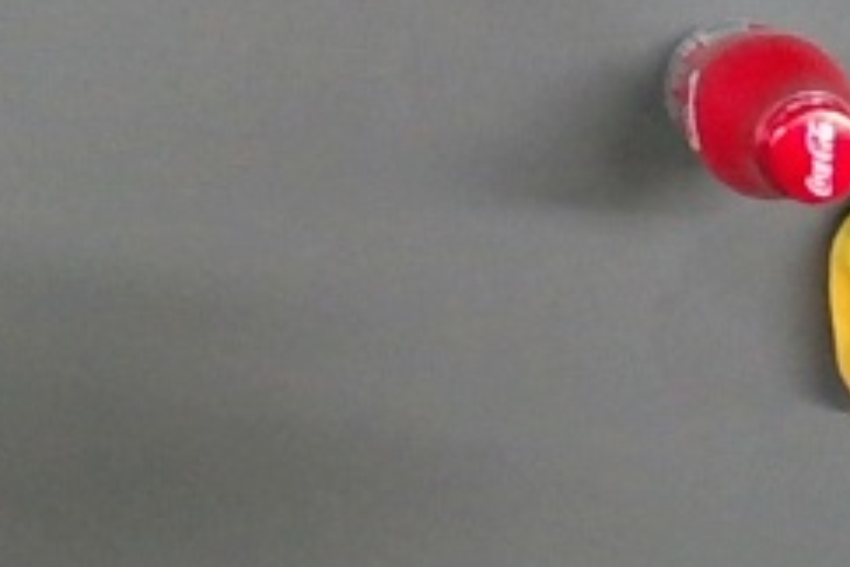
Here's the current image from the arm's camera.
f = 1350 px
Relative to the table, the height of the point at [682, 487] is 0 millimeters.
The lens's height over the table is 524 millimeters.
